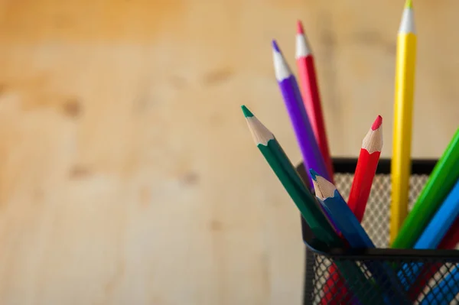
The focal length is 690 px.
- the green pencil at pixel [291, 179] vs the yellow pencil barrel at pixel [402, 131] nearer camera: the green pencil
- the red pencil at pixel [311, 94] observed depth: 30.1 centimetres
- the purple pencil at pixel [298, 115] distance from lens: 28.0 centimetres
